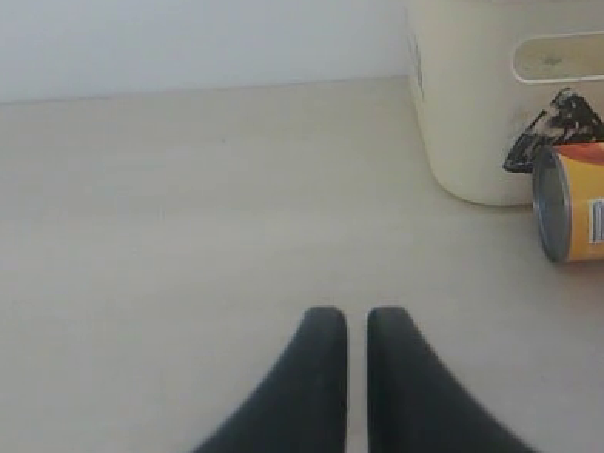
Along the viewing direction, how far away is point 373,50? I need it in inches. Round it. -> 27 in
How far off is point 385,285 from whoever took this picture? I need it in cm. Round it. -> 44 cm
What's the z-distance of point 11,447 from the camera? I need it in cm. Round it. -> 37 cm
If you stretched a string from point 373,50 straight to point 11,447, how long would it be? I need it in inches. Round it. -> 18 in
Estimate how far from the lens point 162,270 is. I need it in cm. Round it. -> 47 cm
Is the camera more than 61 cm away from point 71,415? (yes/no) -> no
